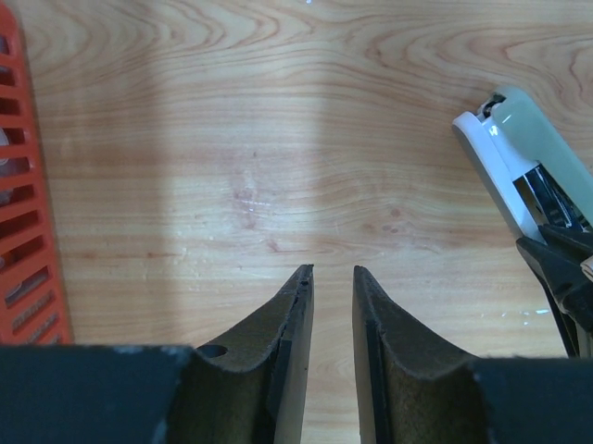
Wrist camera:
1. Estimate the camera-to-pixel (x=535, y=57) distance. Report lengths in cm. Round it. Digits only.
21
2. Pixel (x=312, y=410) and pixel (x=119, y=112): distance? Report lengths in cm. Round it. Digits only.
23
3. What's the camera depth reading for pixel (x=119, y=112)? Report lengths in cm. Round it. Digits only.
24
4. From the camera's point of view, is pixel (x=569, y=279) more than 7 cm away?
Yep.
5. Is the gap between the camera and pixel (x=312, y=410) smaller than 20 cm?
Nope.
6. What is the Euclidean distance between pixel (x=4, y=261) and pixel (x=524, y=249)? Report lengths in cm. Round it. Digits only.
27
